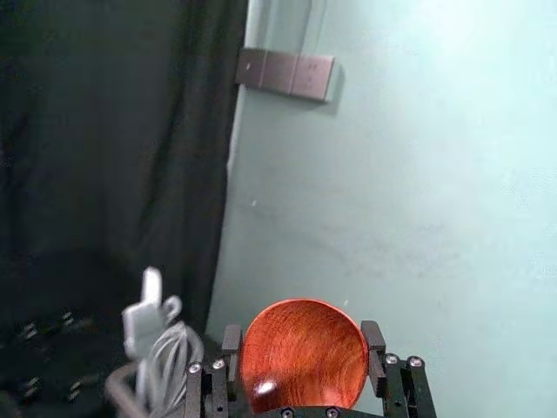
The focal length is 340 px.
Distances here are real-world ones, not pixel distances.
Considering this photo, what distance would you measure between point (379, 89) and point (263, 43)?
12.76 inches

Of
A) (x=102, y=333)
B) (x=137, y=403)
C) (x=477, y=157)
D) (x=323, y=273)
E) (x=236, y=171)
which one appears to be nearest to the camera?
(x=137, y=403)

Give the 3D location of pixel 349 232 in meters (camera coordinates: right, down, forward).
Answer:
(0.164, 0.053, 0.786)

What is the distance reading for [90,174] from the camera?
0.77 m

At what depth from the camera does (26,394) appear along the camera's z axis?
1.192 ft

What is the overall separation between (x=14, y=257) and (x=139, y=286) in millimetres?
271

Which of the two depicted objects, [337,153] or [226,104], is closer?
[337,153]

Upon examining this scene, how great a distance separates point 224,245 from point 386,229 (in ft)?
1.60

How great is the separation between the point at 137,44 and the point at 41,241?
487mm

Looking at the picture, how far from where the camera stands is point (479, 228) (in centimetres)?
63.5

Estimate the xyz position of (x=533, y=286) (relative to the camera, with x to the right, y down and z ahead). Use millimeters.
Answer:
(450, 136, 599)

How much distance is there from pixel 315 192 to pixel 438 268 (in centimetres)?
31.3

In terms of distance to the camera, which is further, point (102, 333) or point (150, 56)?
point (150, 56)

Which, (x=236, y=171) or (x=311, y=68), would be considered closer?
(x=311, y=68)

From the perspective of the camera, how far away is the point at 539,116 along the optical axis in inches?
22.17

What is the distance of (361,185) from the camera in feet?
2.47

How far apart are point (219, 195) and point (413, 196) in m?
0.50

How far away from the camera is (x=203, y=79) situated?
2.748 ft

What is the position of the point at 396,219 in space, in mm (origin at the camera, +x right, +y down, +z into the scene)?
(250, 19, 721)

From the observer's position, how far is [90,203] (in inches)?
31.57

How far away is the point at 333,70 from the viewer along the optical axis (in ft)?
2.42

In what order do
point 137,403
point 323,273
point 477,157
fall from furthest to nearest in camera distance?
point 323,273 → point 477,157 → point 137,403

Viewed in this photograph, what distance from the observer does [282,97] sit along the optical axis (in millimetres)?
838
